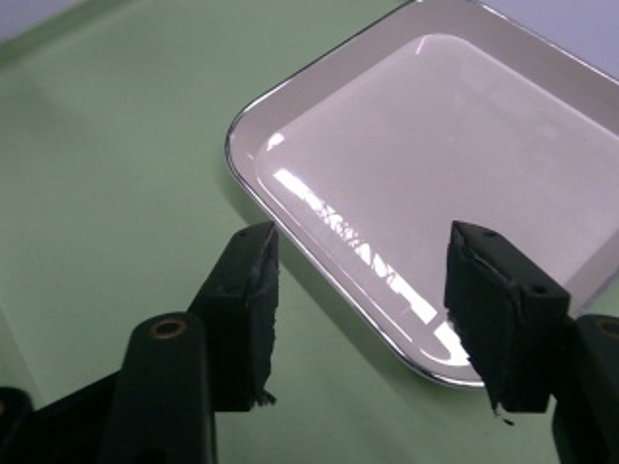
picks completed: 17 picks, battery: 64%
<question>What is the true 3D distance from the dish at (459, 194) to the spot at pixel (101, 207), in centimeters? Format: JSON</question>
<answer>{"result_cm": 16.0}</answer>
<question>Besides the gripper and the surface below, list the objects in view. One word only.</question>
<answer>tray</answer>
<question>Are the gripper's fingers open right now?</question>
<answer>Yes, they're apart.</answer>
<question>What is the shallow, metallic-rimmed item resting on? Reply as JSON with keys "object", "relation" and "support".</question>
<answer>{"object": "tray", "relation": "on", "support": "green surface"}</answer>
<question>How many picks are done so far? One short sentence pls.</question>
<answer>17 picks are done so far.</answer>
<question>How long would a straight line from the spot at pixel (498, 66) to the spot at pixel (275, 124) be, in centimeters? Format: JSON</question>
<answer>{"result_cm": 11.5}</answer>
